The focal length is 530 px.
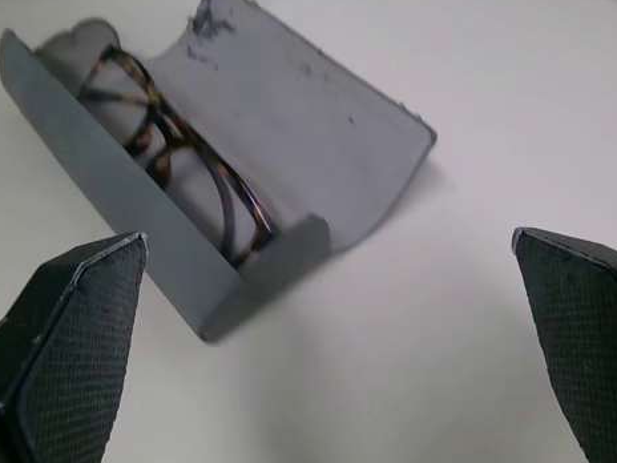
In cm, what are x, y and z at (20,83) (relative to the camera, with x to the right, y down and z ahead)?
(-11.9, -6.1, 20.6)

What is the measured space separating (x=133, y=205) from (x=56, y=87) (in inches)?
2.49

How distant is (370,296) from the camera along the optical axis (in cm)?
19.3

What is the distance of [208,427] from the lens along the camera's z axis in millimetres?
156

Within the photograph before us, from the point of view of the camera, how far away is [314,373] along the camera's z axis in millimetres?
173

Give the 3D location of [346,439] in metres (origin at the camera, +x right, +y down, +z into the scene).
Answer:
(0.011, 0.063, 0.160)

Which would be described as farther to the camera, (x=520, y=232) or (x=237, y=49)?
(x=237, y=49)

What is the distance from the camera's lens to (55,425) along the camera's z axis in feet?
0.202

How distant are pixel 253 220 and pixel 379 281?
5.3 cm

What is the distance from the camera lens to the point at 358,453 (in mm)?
158

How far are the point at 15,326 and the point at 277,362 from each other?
0.389 ft

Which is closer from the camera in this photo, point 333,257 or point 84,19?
point 333,257

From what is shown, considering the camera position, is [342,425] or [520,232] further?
[342,425]

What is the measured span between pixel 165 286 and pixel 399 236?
0.095 metres

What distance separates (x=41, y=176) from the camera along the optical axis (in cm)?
20.9

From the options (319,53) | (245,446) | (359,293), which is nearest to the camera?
(245,446)

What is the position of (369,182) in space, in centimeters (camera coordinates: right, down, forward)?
(2.4, -2.0, 21.5)

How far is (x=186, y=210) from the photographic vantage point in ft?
0.667

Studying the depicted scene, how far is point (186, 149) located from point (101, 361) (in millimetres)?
154

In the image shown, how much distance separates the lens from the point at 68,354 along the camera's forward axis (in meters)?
0.065

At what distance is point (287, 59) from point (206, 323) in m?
0.140

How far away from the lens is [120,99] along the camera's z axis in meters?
0.226

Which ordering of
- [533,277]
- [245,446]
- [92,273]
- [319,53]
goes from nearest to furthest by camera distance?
[92,273], [533,277], [245,446], [319,53]
